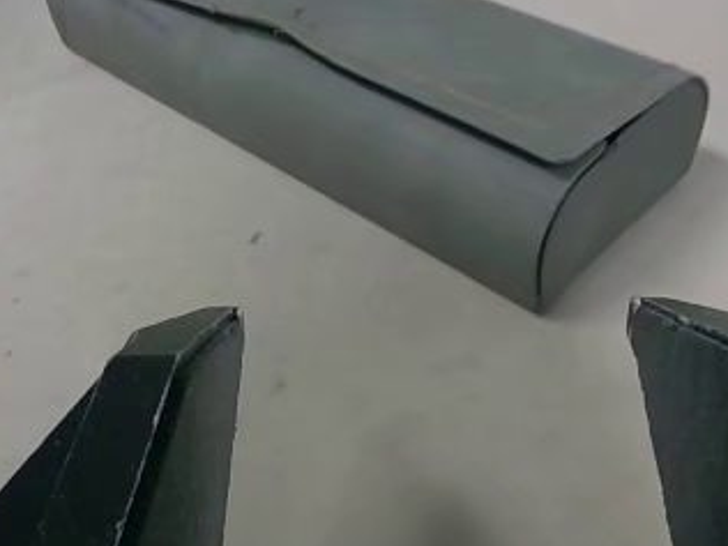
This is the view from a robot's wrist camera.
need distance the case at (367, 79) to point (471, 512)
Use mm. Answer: Approx. 78 mm
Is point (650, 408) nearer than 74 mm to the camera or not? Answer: No
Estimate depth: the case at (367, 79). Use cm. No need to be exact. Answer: Approx. 16 cm
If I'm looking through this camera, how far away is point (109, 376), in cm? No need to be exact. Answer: Approx. 8 cm
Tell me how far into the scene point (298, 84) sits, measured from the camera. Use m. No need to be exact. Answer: Approx. 0.17 m
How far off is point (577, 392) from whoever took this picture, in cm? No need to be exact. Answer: Approx. 15 cm
